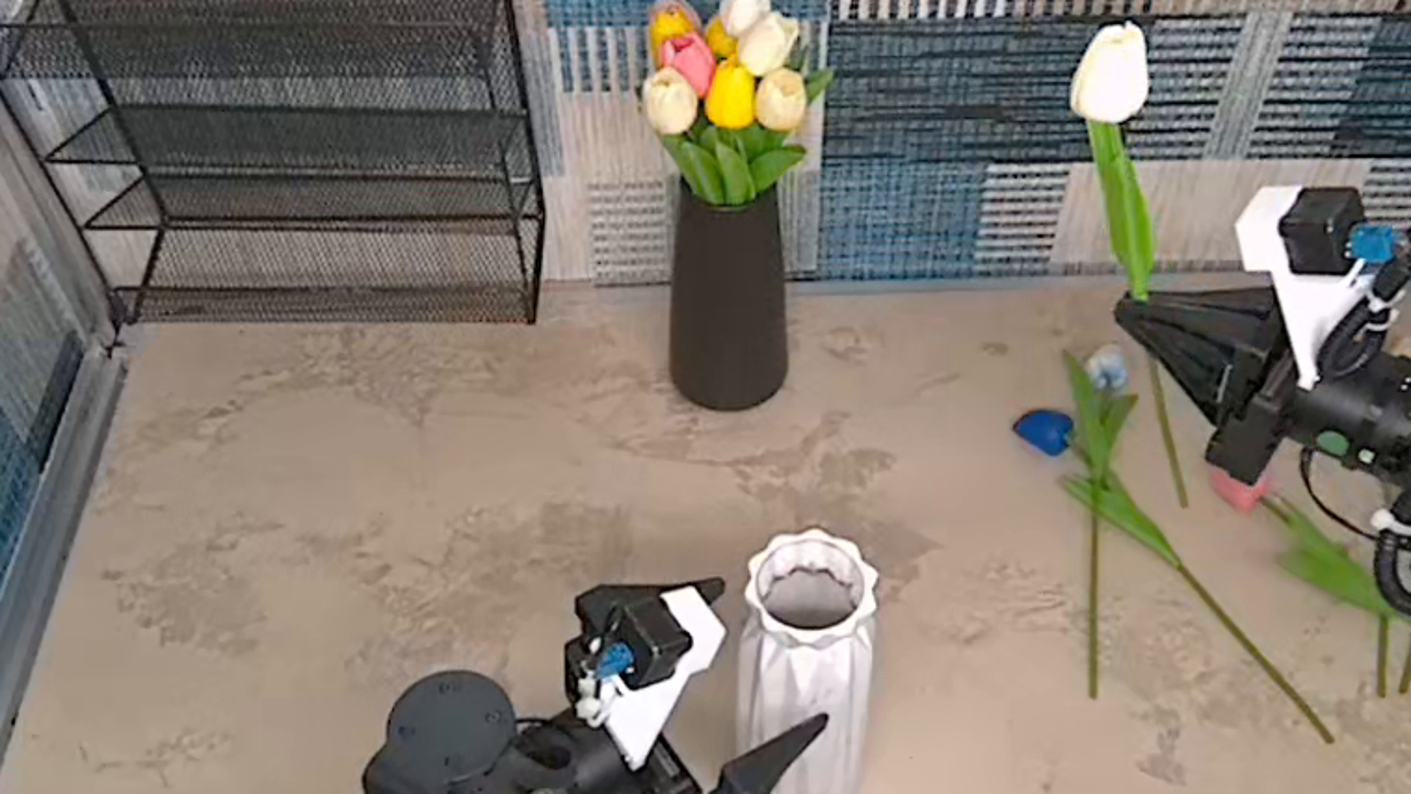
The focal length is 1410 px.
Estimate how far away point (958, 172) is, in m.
1.206
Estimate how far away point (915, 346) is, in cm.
119.2
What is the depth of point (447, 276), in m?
1.262
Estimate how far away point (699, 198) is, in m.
0.995
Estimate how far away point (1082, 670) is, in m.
1.009
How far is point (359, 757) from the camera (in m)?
0.613
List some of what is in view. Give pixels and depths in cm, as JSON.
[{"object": "black cylindrical vase", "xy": [729, 268], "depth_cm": 108.0}, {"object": "black wire shelf rack", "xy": [380, 158], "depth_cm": 117.2}]
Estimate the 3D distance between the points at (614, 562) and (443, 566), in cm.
12.8
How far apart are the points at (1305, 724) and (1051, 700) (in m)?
0.175
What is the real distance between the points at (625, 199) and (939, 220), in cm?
27.6
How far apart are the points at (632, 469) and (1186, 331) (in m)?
0.518
